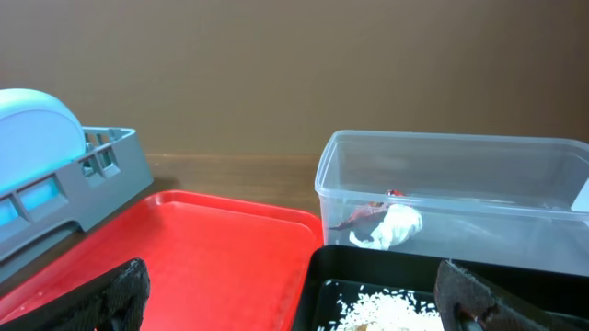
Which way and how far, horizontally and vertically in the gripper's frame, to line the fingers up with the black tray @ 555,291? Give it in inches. right by 9 in / down by 6 in
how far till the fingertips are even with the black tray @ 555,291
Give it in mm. 129 mm
